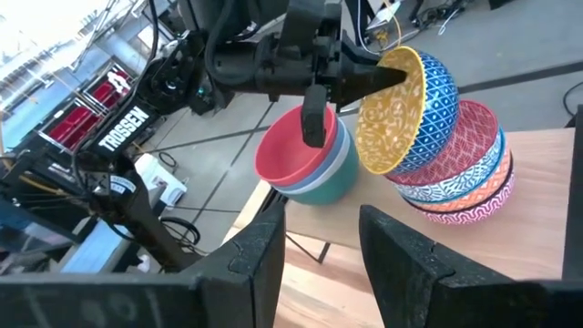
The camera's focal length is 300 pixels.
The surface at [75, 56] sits 476 centimeters from the camera.
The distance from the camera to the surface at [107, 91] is 507 centimeters.
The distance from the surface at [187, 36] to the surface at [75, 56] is 589 centimeters.
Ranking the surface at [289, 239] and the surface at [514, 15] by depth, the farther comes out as the surface at [514, 15].
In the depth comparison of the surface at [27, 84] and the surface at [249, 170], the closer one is the surface at [249, 170].
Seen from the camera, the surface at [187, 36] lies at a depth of 31 centimeters.
